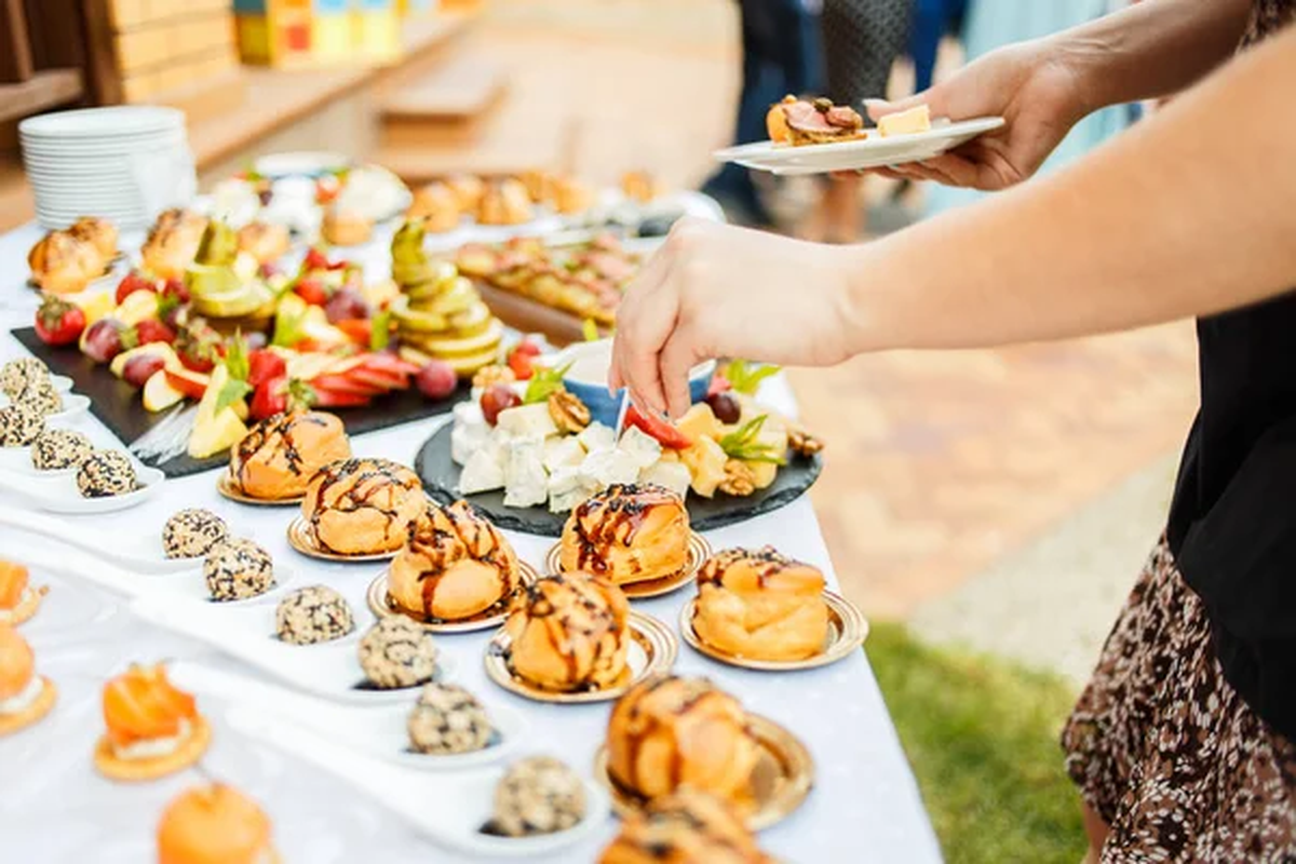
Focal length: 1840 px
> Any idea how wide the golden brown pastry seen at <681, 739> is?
My estimate is 6.9 centimetres.
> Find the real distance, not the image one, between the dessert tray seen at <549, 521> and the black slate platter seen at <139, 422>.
34.0 centimetres or so.
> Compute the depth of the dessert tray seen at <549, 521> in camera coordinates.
111.2 centimetres from the camera.
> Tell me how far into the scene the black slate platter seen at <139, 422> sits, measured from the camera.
Close to 127.3 centimetres.
